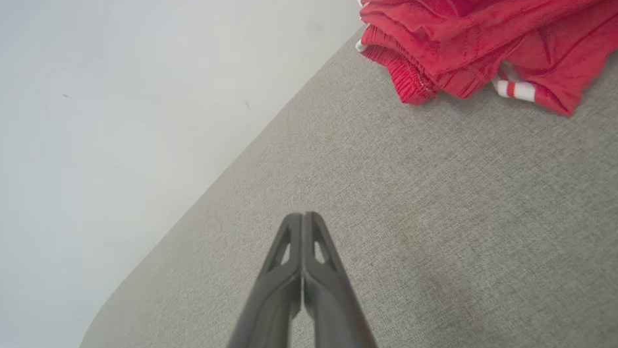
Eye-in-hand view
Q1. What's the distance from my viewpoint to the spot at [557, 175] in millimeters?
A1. The depth is 153mm.

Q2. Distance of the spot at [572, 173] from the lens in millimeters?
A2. Close to 149mm.

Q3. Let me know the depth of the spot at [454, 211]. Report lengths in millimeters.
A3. Estimated at 180mm.

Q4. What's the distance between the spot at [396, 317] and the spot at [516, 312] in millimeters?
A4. About 59mm.

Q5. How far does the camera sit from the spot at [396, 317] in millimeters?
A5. About 169mm from the camera.

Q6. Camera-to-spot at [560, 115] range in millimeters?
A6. Approximately 168mm.

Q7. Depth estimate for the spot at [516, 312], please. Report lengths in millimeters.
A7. Estimated at 133mm.

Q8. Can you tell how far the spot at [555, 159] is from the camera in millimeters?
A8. 157mm.

